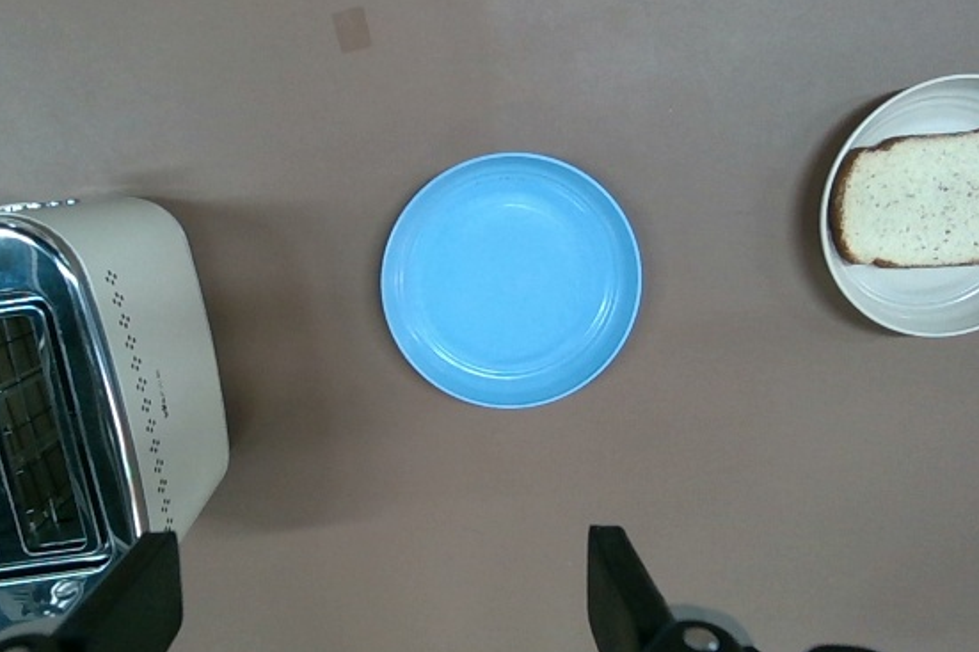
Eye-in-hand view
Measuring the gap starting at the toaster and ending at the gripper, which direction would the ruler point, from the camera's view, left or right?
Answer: right
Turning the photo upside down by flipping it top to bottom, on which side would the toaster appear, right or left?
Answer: left
